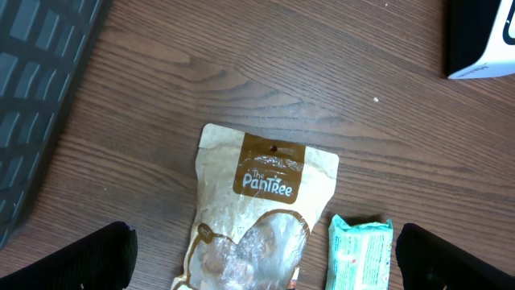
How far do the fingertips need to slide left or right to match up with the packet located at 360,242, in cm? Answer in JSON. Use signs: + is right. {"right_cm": 11.3}
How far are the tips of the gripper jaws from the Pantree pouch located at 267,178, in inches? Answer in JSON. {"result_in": 6.9}
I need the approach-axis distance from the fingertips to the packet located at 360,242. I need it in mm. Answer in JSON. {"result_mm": 142}
